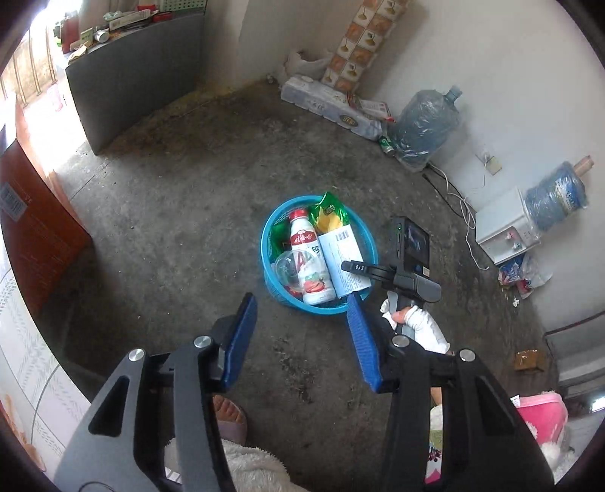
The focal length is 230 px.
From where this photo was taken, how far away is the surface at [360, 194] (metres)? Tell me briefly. The surface at [360, 194] appears at a camera distance of 0.850m.
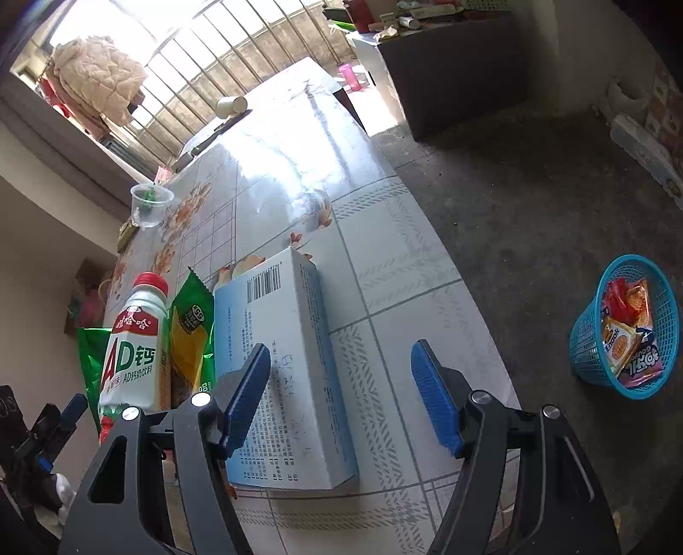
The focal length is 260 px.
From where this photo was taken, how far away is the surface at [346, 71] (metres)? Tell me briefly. The surface at [346, 71] appears at a camera distance of 1.094m.
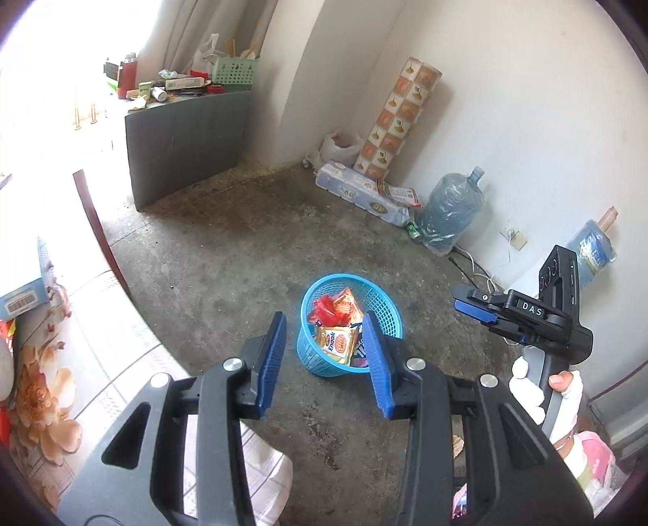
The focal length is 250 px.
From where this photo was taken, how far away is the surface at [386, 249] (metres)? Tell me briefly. The surface at [386, 249] appears at a camera distance of 1.090m.
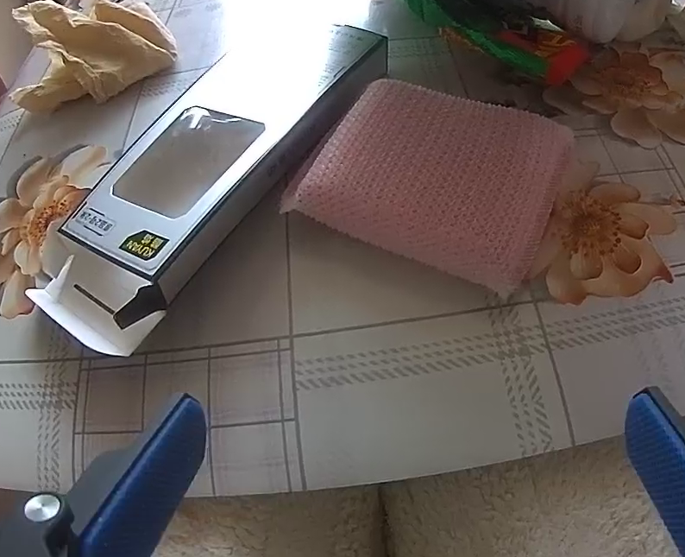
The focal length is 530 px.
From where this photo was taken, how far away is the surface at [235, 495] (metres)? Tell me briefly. The surface at [235, 495] appears at a camera distance of 0.181m.
